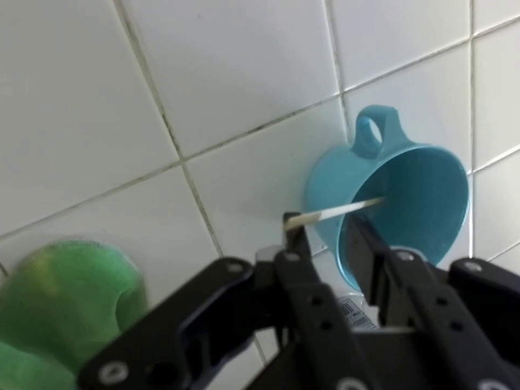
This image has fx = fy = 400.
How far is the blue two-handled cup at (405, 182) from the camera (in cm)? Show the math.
Real span ≈ 9.2 cm
Endpoints: (329, 150), (467, 209)
Apparent span = √((467 − 329)² + (209 − 150)²) = 150 px
Distance = focal length × real span / apparent span = 400 × 9.2 / 150 = 24.5 cm
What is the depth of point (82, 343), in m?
0.232
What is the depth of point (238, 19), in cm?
21.5
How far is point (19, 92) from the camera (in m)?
0.188
